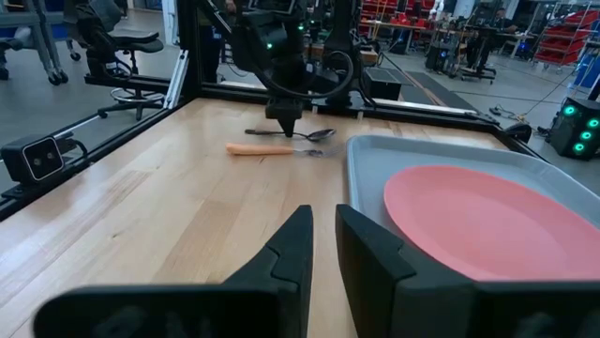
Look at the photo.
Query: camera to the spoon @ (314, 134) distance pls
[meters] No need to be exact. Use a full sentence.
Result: The spoon @ (314, 134) is at a depth of 0.6 meters.
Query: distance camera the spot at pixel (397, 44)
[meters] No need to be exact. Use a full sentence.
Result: In camera coordinates, the spot at pixel (397, 44) has a depth of 4.6 meters.
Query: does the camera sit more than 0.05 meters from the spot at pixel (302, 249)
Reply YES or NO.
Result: YES.
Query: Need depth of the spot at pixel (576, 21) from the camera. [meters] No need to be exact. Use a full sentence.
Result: The estimated depth of the spot at pixel (576, 21) from the camera is 3.9 meters.
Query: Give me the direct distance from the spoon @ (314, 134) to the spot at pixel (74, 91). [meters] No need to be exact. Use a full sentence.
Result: The actual distance between the spoon @ (314, 134) and the spot at pixel (74, 91) is close to 3.0 meters.
